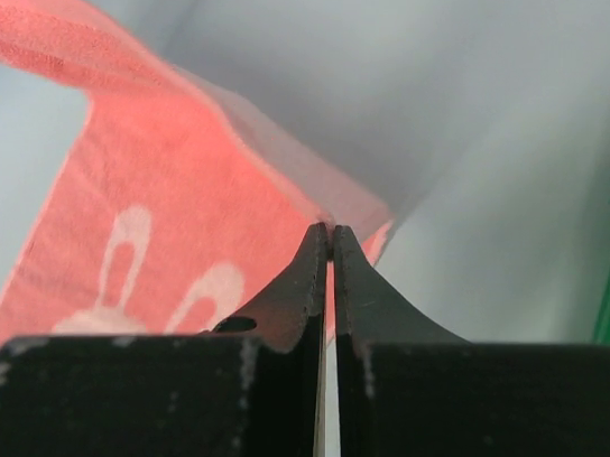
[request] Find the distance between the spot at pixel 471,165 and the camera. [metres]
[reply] I'd estimate 0.292 meters.
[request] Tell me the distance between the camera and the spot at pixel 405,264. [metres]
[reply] Looks like 0.290 meters.
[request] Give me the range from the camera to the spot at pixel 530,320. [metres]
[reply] Close to 0.261 meters.
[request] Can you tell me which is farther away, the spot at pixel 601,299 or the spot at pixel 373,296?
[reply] The spot at pixel 601,299 sits farther back.
